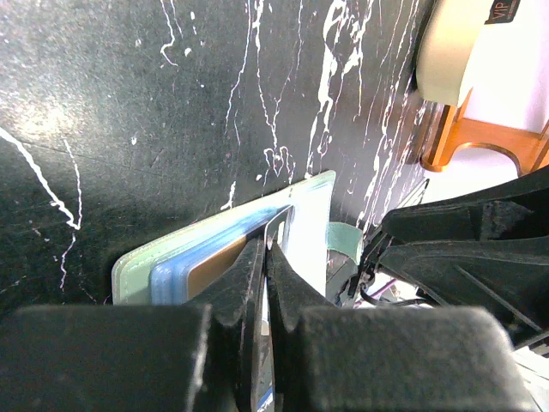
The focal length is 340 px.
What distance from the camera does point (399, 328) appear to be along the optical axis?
0.033 metres

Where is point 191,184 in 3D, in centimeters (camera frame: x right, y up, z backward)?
(-2.6, 0.8, -11.4)

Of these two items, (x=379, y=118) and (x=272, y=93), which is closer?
(x=272, y=93)

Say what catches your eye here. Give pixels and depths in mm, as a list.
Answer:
- tan dish (447, 42): 273 mm
- brownish credit card (210, 269): 130 mm

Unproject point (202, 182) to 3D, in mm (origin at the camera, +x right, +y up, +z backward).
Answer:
(-23, 9, -118)

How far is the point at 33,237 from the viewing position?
76 mm

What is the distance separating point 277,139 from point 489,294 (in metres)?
0.136

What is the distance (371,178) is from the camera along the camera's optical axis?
1.042 ft

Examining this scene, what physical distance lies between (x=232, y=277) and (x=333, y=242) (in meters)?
0.151

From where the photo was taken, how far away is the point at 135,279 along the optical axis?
10.4cm

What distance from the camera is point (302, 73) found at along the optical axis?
0.487 feet

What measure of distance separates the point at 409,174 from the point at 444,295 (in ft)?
1.152

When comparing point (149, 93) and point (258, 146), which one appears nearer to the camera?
point (149, 93)

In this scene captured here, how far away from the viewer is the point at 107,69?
77 mm

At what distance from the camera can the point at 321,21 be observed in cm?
14.6

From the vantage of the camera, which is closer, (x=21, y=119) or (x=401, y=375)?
(x=401, y=375)

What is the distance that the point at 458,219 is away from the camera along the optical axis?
197mm

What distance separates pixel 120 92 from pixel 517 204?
0.203 metres
